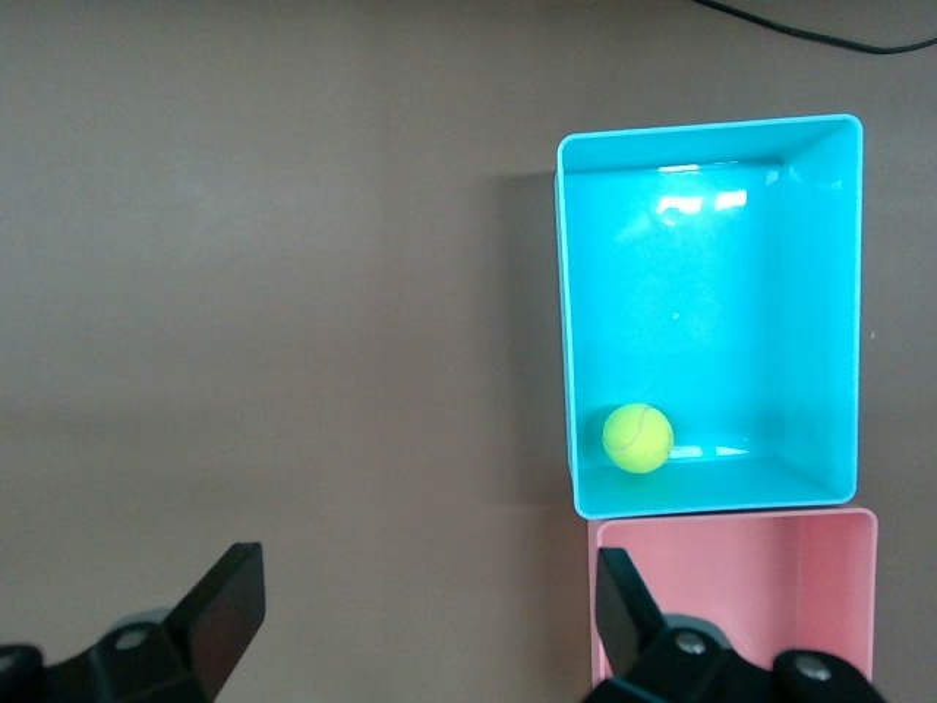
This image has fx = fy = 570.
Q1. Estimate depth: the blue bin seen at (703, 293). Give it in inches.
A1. 22.1 in.

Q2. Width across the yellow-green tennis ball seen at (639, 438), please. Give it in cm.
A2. 6.6 cm.

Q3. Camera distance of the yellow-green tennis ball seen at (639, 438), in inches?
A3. 20.7 in.

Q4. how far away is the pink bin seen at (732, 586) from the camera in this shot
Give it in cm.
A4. 59.5 cm.

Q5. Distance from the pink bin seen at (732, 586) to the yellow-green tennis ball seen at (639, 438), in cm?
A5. 21.8 cm.

